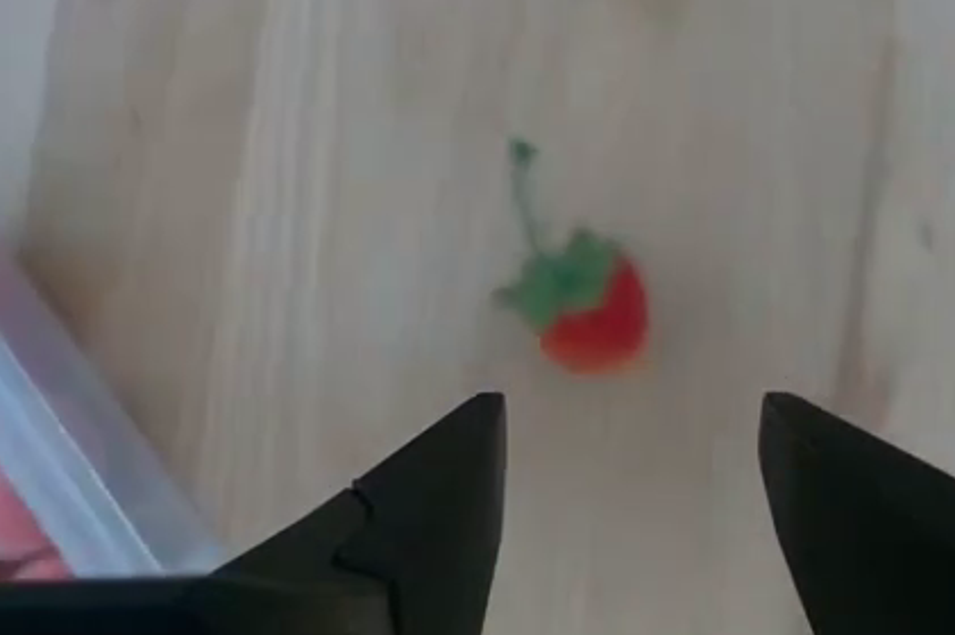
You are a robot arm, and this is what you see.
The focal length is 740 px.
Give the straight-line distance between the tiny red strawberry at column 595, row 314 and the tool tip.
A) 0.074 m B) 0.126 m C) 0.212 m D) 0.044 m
D
